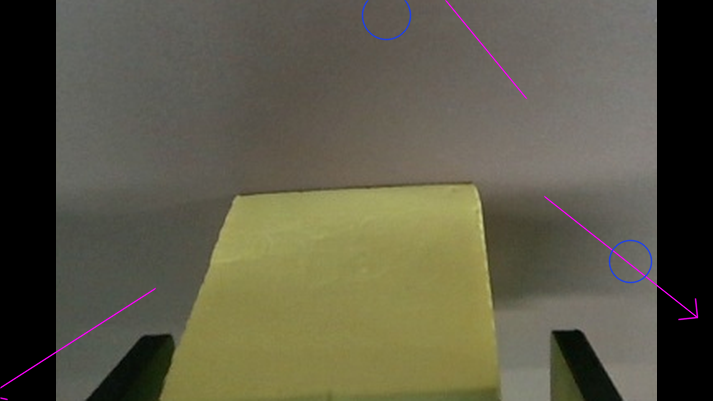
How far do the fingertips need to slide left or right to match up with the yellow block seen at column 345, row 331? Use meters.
Left: 0.001 metres.
